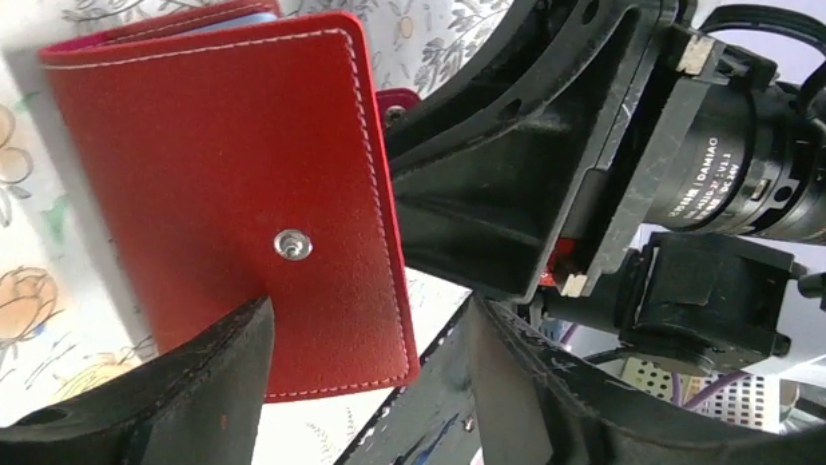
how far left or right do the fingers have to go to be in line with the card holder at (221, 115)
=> 3.3 cm left
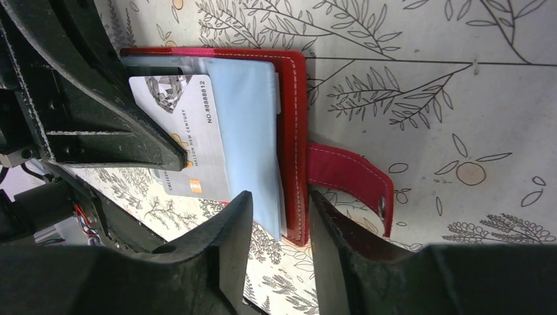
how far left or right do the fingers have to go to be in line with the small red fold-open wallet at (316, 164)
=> 1.8 cm right
